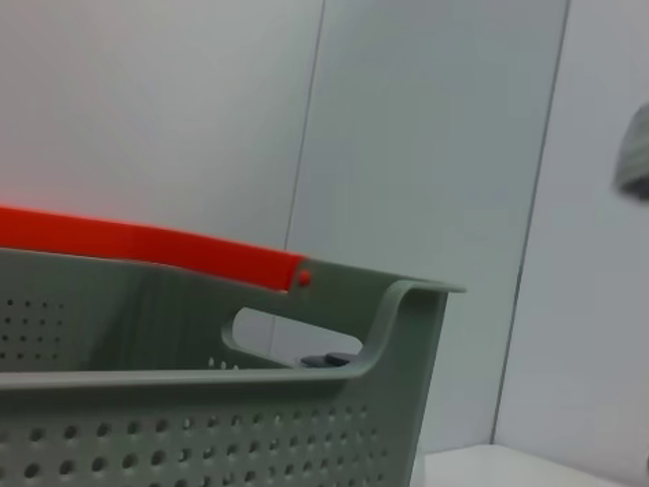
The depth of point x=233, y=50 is 59.4 cm.
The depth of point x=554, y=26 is 91.2 cm.
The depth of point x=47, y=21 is 49.2 cm.
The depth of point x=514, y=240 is 92.4 cm.
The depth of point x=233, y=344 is 50.7 cm.
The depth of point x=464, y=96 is 80.9 cm.
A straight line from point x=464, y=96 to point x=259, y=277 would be 39.3 cm long.
